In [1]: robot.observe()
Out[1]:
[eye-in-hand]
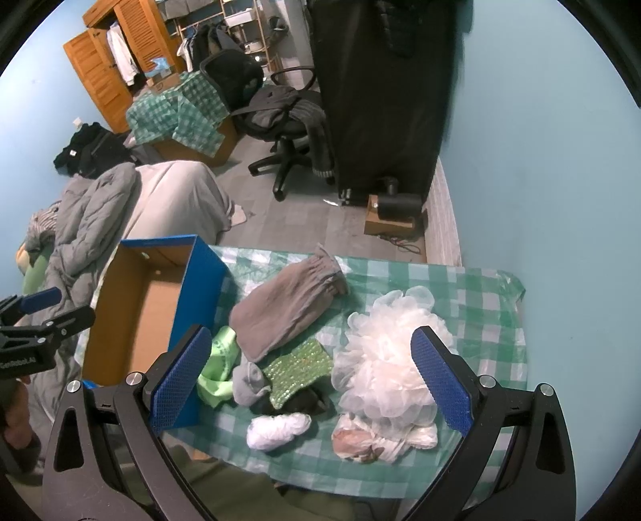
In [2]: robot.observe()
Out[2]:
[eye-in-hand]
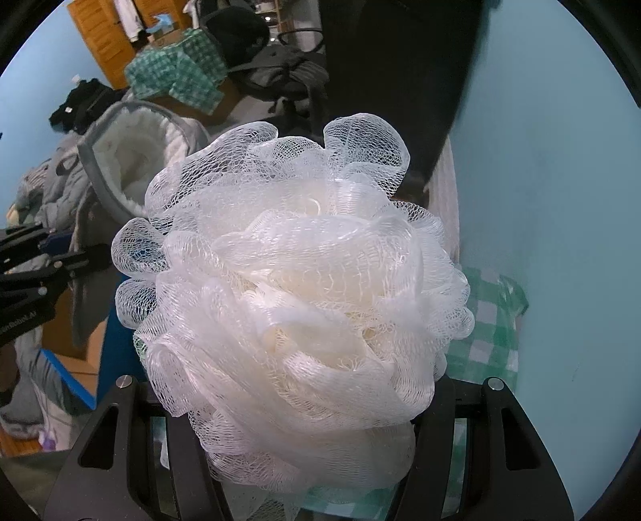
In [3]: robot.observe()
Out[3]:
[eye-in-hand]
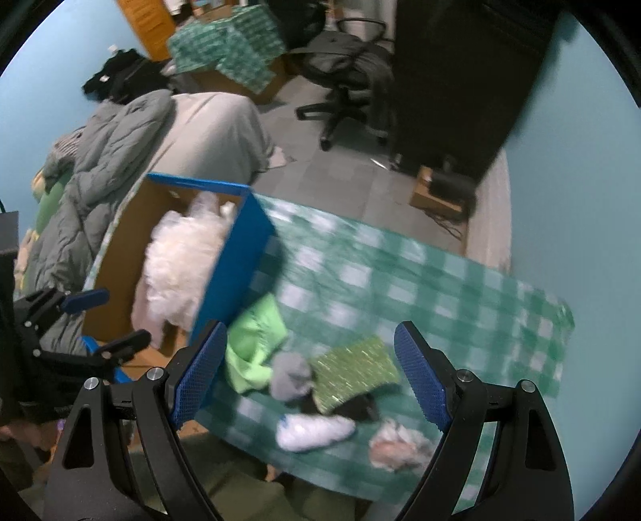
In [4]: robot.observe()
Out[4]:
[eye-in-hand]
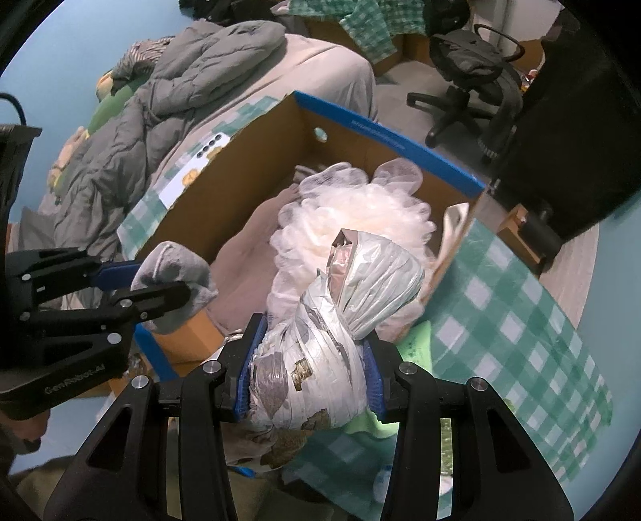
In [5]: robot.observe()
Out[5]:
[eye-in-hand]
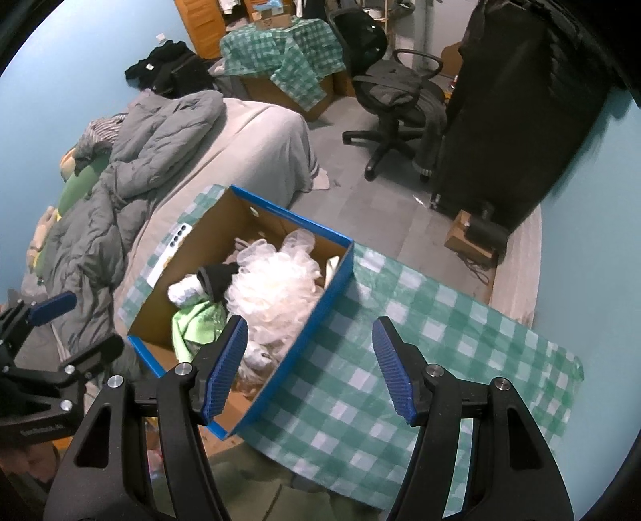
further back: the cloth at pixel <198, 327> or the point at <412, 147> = point at <412, 147>
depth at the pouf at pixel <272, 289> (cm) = 28.9
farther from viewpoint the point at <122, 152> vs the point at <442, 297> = point at <122, 152>
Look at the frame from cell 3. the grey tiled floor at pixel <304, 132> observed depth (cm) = 135.6
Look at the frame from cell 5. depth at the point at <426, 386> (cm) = 7.3
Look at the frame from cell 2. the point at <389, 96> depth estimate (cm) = 70.0
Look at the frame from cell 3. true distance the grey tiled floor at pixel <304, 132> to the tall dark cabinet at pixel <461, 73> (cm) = 101.2
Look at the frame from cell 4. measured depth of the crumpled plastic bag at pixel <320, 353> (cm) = 8.4
